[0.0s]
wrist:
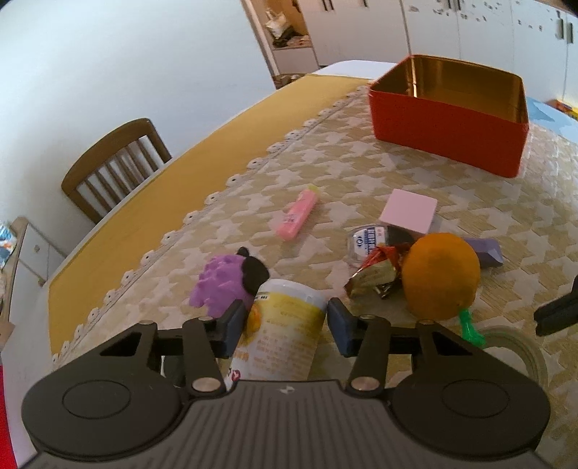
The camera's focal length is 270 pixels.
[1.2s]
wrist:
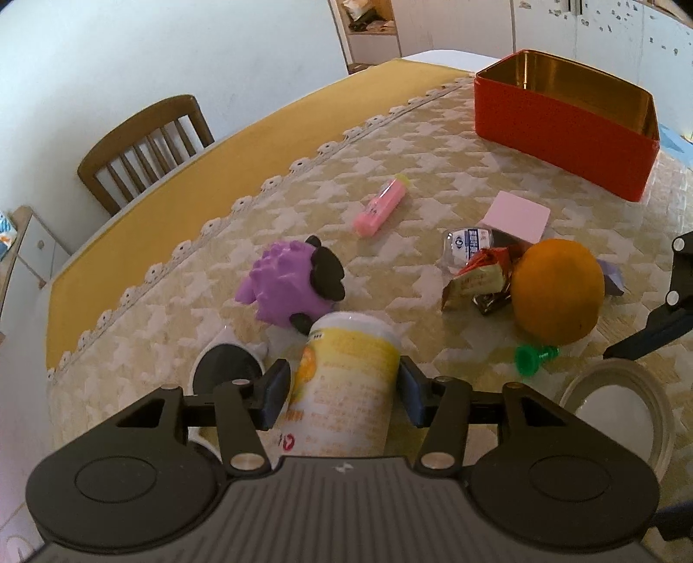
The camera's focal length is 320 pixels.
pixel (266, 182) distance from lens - 11.6 inches
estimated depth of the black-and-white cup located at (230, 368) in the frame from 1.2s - 6.5 inches
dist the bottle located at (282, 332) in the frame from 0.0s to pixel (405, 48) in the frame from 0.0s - 87.0 inches
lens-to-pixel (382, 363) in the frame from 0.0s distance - 2.6 inches
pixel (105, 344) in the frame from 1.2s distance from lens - 8.9 inches
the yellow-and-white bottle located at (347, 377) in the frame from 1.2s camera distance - 4.6 inches
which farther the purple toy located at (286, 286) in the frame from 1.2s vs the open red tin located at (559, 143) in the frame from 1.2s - The open red tin
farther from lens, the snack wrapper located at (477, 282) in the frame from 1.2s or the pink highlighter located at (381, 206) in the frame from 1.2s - The pink highlighter
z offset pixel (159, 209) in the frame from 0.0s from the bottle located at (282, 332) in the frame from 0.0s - 8.6 inches
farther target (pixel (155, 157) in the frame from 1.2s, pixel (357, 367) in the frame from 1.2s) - Pixel (155, 157) in the frame from 1.2s
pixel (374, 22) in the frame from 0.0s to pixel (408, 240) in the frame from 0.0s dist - 86.0 inches
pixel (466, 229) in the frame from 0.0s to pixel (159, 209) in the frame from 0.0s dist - 13.9 inches
